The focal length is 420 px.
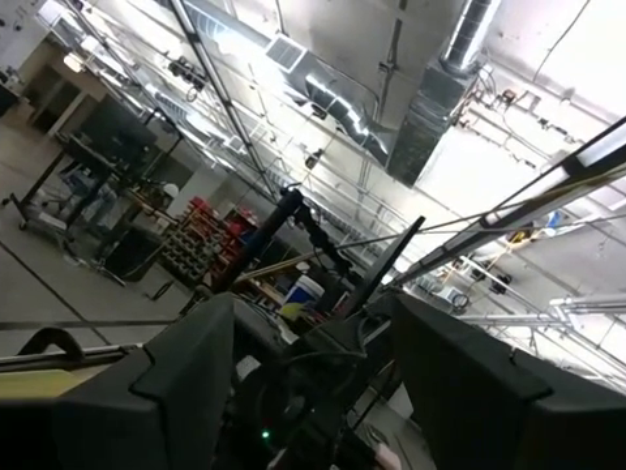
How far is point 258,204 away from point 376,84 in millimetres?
1954

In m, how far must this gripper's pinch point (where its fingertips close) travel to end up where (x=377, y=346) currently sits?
0.469

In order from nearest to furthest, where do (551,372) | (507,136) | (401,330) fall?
(551,372) < (401,330) < (507,136)

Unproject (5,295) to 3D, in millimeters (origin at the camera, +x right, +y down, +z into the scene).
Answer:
(-1642, 324, 2102)

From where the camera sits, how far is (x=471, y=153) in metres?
3.508

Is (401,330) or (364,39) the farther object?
(364,39)

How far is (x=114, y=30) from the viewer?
4649 mm

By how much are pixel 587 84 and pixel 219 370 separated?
299.0cm

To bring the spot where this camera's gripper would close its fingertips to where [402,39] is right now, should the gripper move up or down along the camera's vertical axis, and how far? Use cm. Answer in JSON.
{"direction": "up", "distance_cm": 134.6}

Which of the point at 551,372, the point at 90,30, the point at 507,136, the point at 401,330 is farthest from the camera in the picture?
the point at 90,30

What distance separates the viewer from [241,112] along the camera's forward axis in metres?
4.905

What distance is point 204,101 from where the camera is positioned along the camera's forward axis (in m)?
4.861

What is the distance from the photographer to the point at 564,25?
230.0 cm

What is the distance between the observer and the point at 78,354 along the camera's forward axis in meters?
0.597

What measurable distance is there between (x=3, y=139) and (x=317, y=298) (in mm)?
4516

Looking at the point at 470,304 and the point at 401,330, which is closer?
the point at 401,330

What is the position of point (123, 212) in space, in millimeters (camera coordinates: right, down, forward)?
(-1863, -224, 3987)

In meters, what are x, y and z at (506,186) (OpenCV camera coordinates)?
(1.554, -0.395, 3.553)

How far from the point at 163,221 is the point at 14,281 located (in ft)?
6.169

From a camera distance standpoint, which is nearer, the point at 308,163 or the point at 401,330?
the point at 401,330

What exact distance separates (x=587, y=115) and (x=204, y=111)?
373.8 cm

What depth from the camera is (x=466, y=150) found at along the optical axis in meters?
3.524

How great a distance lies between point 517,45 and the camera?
2.545m

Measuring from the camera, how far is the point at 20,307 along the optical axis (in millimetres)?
2101

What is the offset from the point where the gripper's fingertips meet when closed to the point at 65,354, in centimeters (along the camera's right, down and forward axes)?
(-36.5, 15.6, 47.8)

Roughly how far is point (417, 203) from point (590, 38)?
2661mm

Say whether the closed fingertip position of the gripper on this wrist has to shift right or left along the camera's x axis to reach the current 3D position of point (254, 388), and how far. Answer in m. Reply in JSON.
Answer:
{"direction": "left", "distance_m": 0.074}
